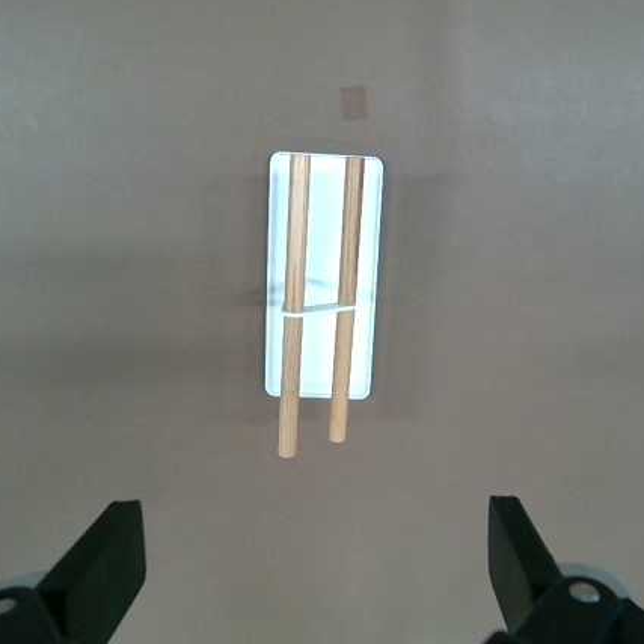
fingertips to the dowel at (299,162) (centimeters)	30
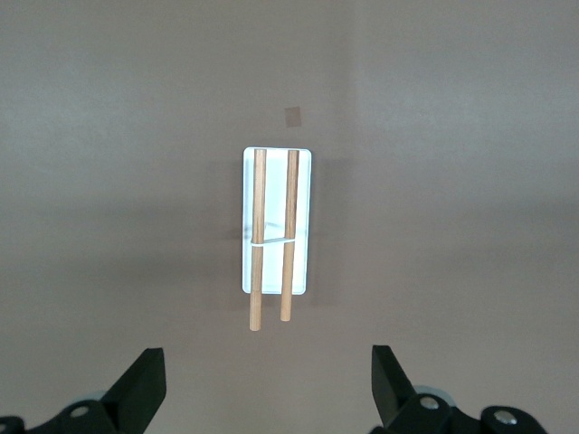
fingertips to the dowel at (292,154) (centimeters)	32
